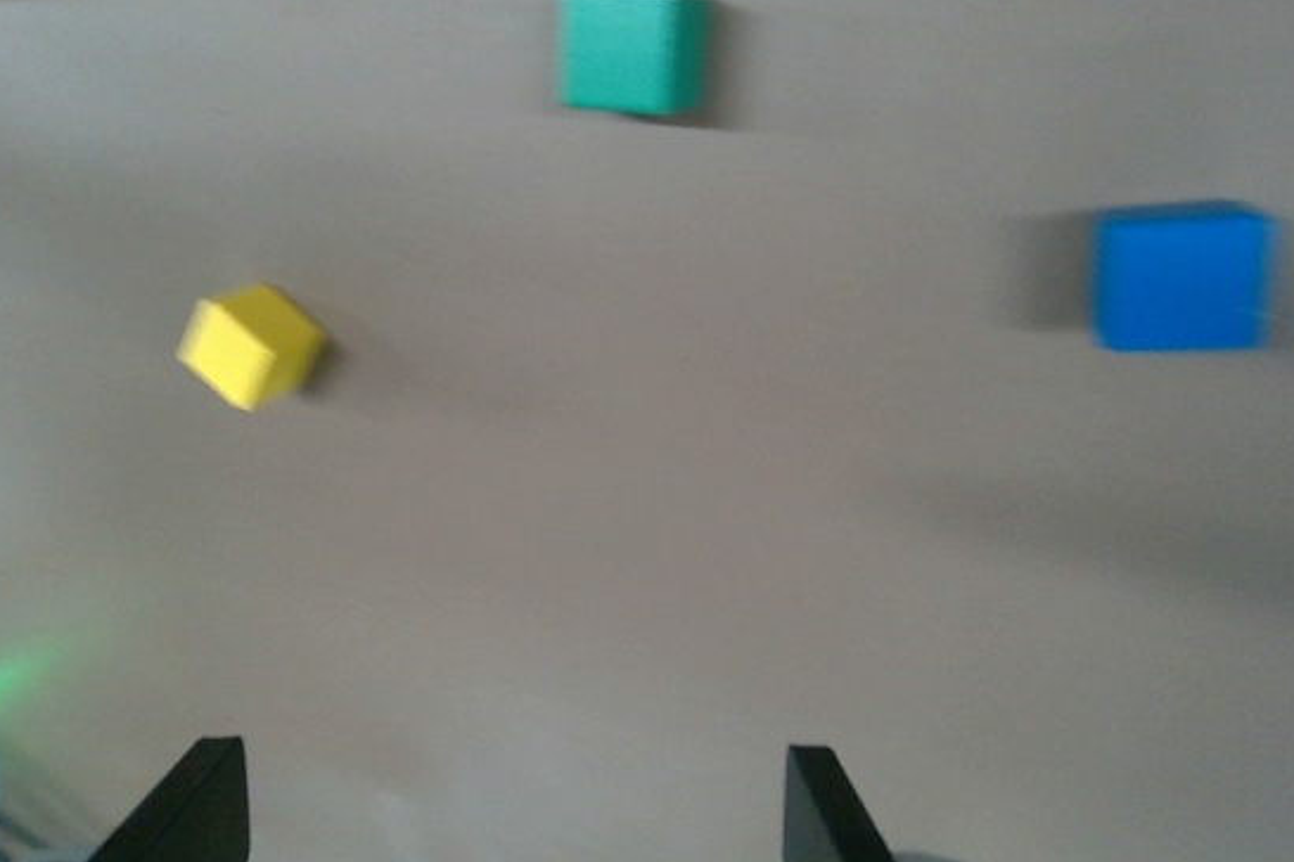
<question>Looking from the bottom of the picture upward, is the yellow cube at pixel (252,344) seen later than the green cube at pixel (631,39)?</question>
<answer>no</answer>
<question>If I poke the right side of the blue cube at pixel (1183,268), as seen in the image, does it move closer to the yellow cube at pixel (252,344)?</question>
<answer>yes</answer>
<question>To keep the yellow cube at pixel (252,344) from colliding with the blue cube at pixel (1183,268), which sideways direction in the image should it not be moved, right or left?</question>
<answer>right</answer>
<question>If a second camera were placed far out along the first camera's view direction, facing back at it, which object would it see as closer, the yellow cube at pixel (252,344) or the blue cube at pixel (1183,268)?</question>
<answer>the yellow cube</answer>
<question>If a banner gradually covered the image from the bottom up, which of the green cube at pixel (631,39) or the yellow cube at pixel (252,344) would be hidden first?</question>
<answer>the yellow cube</answer>
